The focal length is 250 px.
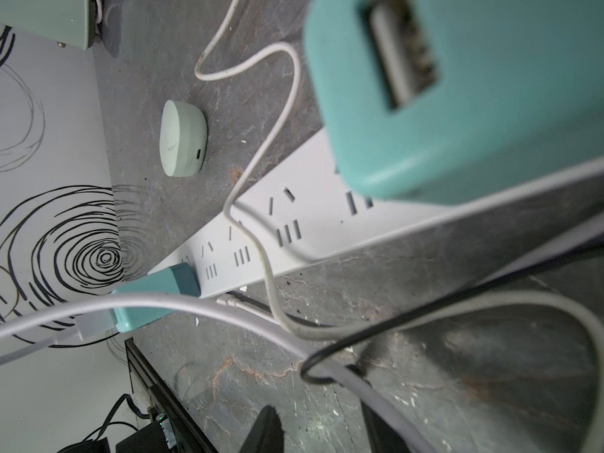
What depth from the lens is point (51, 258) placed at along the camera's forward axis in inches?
21.77

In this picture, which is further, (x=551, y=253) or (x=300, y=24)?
(x=300, y=24)

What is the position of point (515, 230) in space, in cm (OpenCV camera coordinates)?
(6.9, 0.1, 7.6)

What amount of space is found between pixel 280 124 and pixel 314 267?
0.075 meters

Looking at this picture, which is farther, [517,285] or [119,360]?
[119,360]

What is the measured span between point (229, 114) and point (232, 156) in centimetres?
2.7

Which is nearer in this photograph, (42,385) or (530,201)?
(530,201)

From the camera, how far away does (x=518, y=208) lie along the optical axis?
0.243ft

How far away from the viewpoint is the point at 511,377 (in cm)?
8.1

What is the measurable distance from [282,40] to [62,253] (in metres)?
0.653

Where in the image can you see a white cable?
(276, 129)

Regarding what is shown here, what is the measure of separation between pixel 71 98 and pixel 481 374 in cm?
78.4

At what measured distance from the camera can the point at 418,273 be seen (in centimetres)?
10.2

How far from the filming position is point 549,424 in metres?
0.074

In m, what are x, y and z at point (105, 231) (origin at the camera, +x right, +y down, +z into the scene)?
(-0.430, 0.011, 0.600)

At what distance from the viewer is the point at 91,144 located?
1.931 ft

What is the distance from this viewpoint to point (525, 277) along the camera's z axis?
0.072 metres

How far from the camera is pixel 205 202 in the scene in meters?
0.225
